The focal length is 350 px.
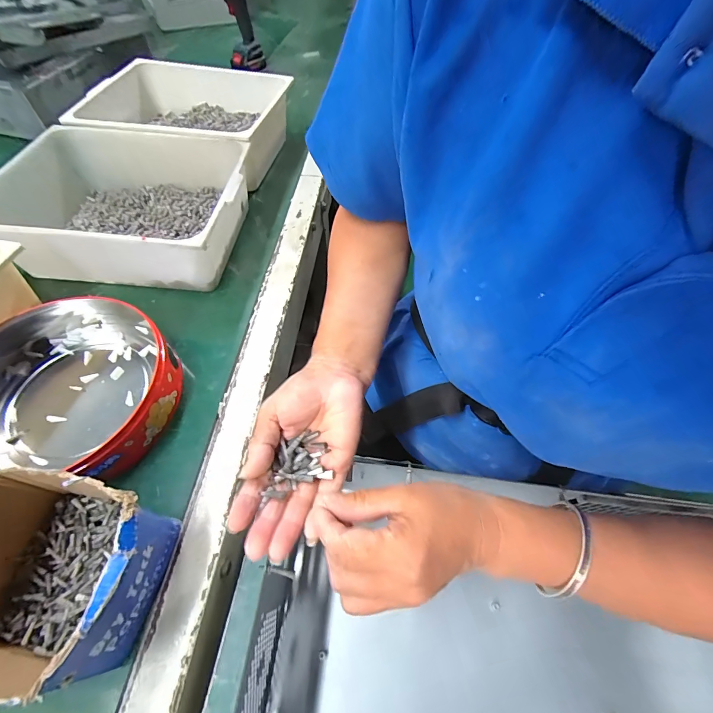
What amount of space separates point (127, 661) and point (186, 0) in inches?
53.18

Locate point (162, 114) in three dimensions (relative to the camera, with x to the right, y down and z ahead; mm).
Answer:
(-472, -589, 851)

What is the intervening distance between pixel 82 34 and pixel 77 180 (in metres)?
0.471

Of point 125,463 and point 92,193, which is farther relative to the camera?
point 92,193

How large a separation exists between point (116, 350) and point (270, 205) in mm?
398

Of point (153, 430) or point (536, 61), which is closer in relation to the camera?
point (536, 61)

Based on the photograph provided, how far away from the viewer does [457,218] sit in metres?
0.190

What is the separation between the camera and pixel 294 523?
0.240 m

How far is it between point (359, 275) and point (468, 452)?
0.656 feet

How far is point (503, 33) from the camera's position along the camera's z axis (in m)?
0.147

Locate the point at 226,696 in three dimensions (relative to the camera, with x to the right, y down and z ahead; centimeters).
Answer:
(-11.5, 29.9, 30.8)

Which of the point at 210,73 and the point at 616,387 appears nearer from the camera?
the point at 616,387

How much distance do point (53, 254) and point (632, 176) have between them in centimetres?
67.2

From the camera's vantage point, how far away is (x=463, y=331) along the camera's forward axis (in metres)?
0.215

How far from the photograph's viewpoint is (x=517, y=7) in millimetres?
141

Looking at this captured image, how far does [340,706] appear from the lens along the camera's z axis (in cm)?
29.9

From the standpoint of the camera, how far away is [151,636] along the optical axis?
0.328m

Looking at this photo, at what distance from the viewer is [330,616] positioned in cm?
33.3

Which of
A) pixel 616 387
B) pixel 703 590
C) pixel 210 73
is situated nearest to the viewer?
pixel 616 387

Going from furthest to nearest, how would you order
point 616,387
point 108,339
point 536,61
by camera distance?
point 108,339 → point 616,387 → point 536,61

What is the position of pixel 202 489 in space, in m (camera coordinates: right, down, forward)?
(-0.175, 0.150, 0.396)

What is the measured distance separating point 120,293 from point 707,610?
2.383 ft

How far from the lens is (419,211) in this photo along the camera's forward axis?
0.727ft
